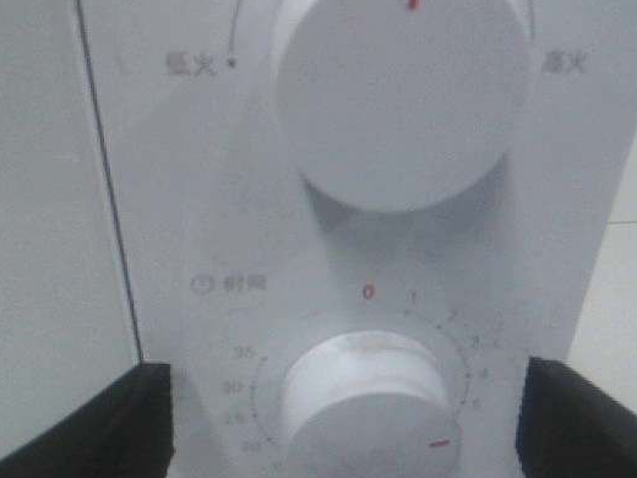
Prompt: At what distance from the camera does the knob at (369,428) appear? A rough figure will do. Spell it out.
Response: Twelve centimetres.

